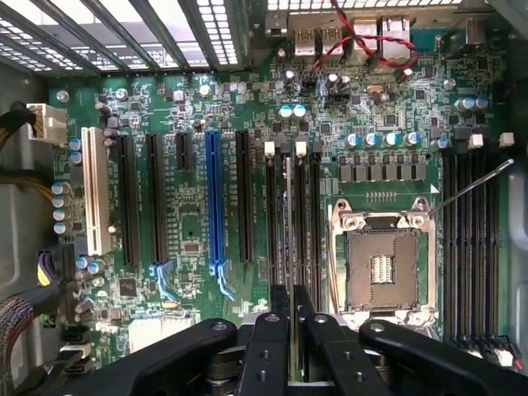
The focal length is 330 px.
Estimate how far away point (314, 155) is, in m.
0.215
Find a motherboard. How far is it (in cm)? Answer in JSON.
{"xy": [190, 190], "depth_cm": 22.9}
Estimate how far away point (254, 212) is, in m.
0.229
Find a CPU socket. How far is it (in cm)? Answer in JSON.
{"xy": [380, 267], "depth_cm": 23.0}
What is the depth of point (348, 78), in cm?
21.3
